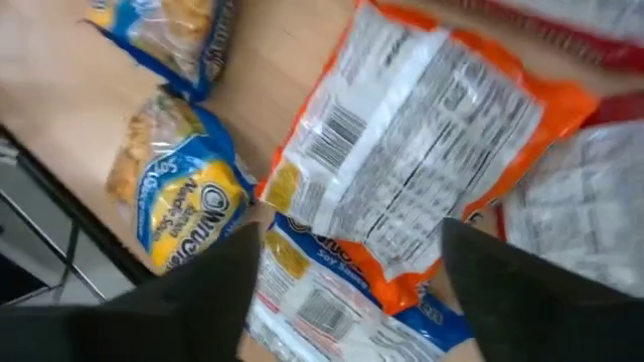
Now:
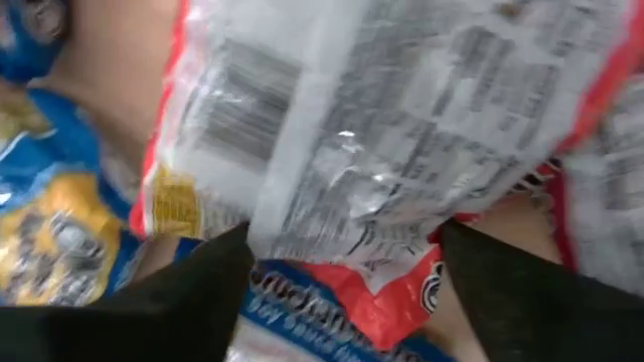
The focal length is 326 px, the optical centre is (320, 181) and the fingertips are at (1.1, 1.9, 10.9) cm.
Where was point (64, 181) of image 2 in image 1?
[213, 166]
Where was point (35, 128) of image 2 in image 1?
[200, 131]
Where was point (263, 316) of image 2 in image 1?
[326, 259]
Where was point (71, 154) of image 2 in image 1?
[219, 151]
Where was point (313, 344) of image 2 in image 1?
[356, 282]
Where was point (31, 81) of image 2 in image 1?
[195, 103]
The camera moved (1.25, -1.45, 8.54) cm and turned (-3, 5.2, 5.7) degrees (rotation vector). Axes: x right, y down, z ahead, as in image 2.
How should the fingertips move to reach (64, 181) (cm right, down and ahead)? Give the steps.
Match in image 1: (213, 166)
Lens distortion: small
Without the rotation = (213, 166) rotated by (3, -5.2, -5.7) degrees = (177, 161)
Parallax in x = 177 - 64 = 113 px
Pixels from centre = 177 - 320 = -143 px
Depth = (focal length * move right - pixels from centre * move ahead) / parallax = (326 * 1.25 - (-143) * 8.54) / 113 = (407.5 - (-1221.22)) / 113 = 1628.72 / 113 = 14.4 cm
Right of the camera ~ -11.5 cm
Down from the camera ~ 0.0 cm
Offset = (right, down, depth) - fingertips = (-11.5, 0.0, 14.4) - (1.1, 1.9, 10.9) = (-12.6, -1.9, 3.5) cm
Between the fingers? no
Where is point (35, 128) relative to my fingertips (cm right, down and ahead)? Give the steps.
Match in image 1: (200, 131)
Lens distortion: small
Without the rotation = (200, 131) rotated by (3, -5.2, -5.7) degrees = (158, 125)
Parallax in x = 158 - 35 = 123 px
Pixels from centre = 158 - 320 = -162 px
Depth = (focal length * move right - pixels from centre * move ahead) / parallax = (326 * 1.25 - (-162) * 8.54) / 123 = (407.5 - (-1383.48)) / 123 = 1790.98 / 123 = 14.6 cm
Right of the camera = (x - centre x) * depth / focal length = (35 - 320) * 14.6 / 326 = -12.8 cm
Down from the camera = (y - centre y) * depth / focal length = (128 - 181) * 14.6 / 326 = -2.4 cm
Offset = (right, down, depth) - fingertips = (-12.8, -2.4, 14.6) - (1.1, 1.9, 10.9) = (-13.9, -4.3, 3.7) cm
Between the fingers? no
